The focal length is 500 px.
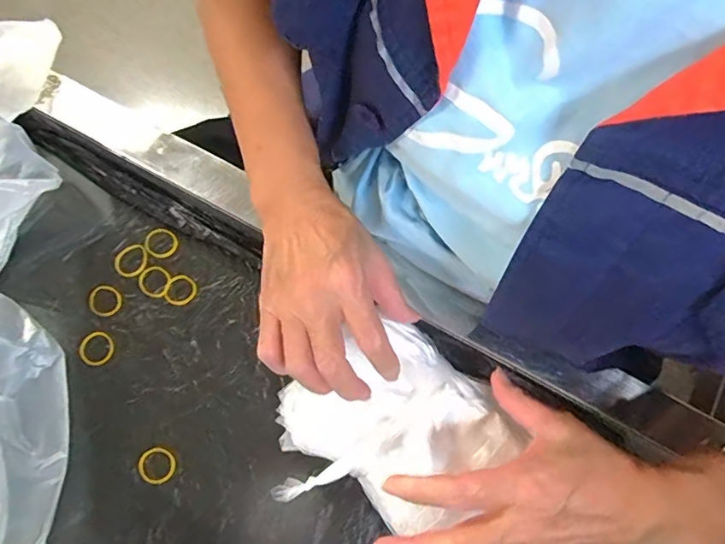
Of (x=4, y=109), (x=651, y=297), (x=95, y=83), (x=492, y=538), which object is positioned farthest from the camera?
(x=95, y=83)

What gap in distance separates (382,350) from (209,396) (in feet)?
0.551

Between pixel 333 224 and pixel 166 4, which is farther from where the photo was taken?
pixel 166 4

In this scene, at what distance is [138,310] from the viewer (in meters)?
0.409

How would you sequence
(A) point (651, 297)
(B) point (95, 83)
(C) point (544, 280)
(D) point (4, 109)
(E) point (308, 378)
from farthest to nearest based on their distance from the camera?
(B) point (95, 83), (D) point (4, 109), (E) point (308, 378), (C) point (544, 280), (A) point (651, 297)

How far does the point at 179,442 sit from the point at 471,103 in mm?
321

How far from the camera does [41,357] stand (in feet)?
1.254

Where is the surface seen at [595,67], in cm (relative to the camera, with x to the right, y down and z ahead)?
(8.6, -7.5, 18.2)

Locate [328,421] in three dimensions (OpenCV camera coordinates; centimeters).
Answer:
(-2.3, 10.3, 34.4)

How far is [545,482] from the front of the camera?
27.0cm

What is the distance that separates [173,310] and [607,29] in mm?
357

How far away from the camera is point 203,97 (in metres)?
1.261

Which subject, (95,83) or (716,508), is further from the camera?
(95,83)

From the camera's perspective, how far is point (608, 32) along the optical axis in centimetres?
16.8

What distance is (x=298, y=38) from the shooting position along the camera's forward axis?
25.7cm

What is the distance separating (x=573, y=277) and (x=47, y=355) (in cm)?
38.1

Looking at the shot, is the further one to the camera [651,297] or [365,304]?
[365,304]

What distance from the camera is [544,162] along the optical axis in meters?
0.217

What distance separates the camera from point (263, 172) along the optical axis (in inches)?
12.89

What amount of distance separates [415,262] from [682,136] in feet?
0.678

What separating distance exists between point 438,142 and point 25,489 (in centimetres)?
37.5

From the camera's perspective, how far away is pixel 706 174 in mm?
180

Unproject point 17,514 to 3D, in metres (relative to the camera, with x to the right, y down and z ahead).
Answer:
(-0.245, 0.172, 0.352)
